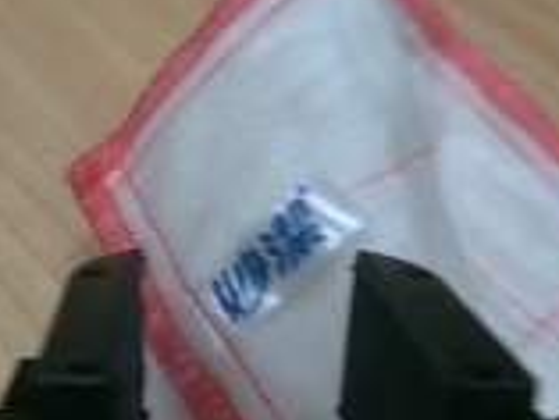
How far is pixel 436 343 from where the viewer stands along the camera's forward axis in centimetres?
8.0

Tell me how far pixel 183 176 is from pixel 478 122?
0.077 meters

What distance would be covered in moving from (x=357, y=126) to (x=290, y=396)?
0.057m

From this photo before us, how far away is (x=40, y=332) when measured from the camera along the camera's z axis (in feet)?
0.480

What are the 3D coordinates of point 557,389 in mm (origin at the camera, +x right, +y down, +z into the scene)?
(56, 37, 163)

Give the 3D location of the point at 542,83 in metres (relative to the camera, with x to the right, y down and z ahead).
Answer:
(0.068, -0.033, 0.220)

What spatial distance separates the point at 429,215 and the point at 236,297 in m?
0.053

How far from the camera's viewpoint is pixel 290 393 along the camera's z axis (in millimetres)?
122

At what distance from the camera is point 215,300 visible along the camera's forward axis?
130mm

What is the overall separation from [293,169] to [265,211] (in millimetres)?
11

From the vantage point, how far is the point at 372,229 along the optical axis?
0.145 meters

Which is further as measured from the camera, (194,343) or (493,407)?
(194,343)

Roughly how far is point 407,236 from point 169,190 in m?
0.046

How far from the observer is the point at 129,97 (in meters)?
0.189

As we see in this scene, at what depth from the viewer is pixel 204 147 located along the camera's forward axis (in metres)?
0.154

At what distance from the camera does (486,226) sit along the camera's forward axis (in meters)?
0.178

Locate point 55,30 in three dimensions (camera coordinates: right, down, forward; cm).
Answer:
(-5.8, -4.6, 19.7)

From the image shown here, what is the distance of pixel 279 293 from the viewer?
130mm

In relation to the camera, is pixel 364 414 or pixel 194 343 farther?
pixel 194 343

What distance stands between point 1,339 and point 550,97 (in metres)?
0.153
